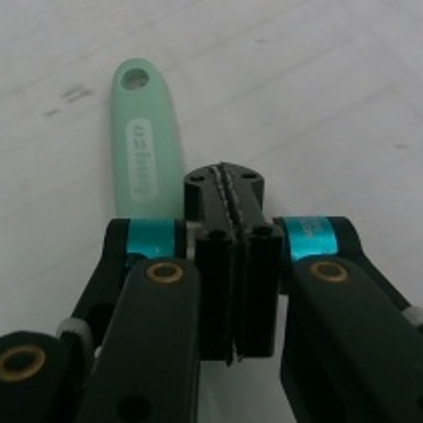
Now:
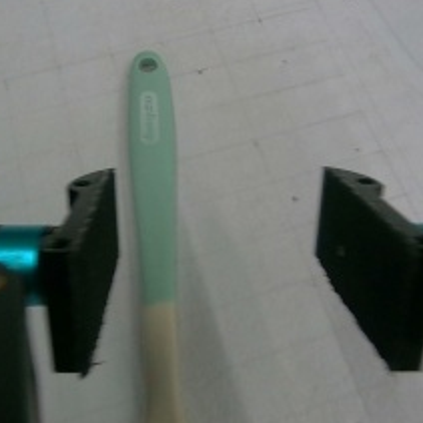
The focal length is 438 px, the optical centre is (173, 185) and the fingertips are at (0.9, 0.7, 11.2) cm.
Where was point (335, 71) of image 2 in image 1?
[338, 36]
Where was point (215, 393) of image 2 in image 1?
out of view
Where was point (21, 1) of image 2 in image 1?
out of view
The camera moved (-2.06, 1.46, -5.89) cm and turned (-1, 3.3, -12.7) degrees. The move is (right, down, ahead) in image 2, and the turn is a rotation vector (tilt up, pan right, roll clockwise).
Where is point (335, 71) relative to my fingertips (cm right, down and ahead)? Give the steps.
Same point in image 1: (338, 36)
Lens distortion: small
Corrected for the turn = (338, 36) rotated by (1, -3.3, 12.7) degrees = (340, 67)
Parallax in x = 340 - 335 = 5 px, too small to triangulate
Depth by eye ≈ 18.8 cm
Right of the camera = (x - centre x) · depth / focal length = (335 - 173) · 18.8 / 438 = 7.0 cm
Down from the camera = (y - centre y) · depth / focal length = (71 - 185) · 18.8 / 438 = -4.9 cm
Offset = (right, down, depth) - fingertips = (7.0, -4.9, 18.8) - (0.9, 0.7, 11.2) = (6.1, -5.6, 7.6) cm
Would closing now pinch that exact spot? no
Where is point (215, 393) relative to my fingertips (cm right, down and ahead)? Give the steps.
Same point in image 1: out of view, so can't triangulate
Depth by eye ≈ 13.9 cm
Right of the camera = (x - centre x) · depth / focal length = (215 - 173) · 13.9 / 438 = 1.3 cm
Down from the camera = (y - centre y) · depth / focal length = (393 - 185) · 13.9 / 438 = 6.6 cm
Offset = (right, down, depth) - fingertips = (1.3, 6.6, 13.9) - (0.9, 0.7, 11.2) = (0.4, 5.9, 2.7) cm
Would closing now pinch that exact spot? no
